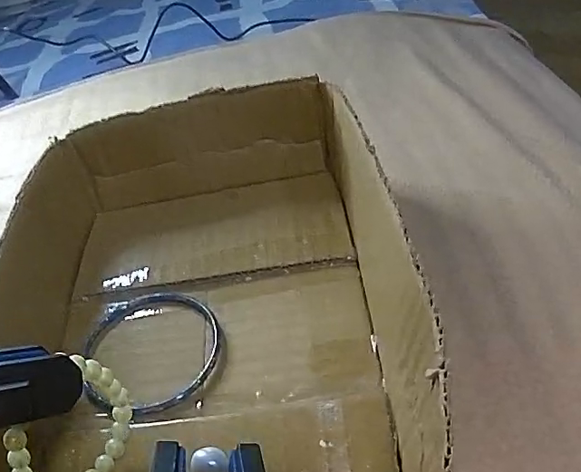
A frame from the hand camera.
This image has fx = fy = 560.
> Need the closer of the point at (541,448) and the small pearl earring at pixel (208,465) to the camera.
the small pearl earring at pixel (208,465)
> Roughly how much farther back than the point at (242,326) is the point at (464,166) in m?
approximately 0.080 m
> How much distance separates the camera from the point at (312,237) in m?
approximately 0.296 m
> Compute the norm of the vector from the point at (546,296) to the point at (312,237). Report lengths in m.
approximately 0.125 m
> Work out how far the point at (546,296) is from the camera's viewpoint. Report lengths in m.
approximately 0.254 m
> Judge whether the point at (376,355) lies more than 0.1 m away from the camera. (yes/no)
yes
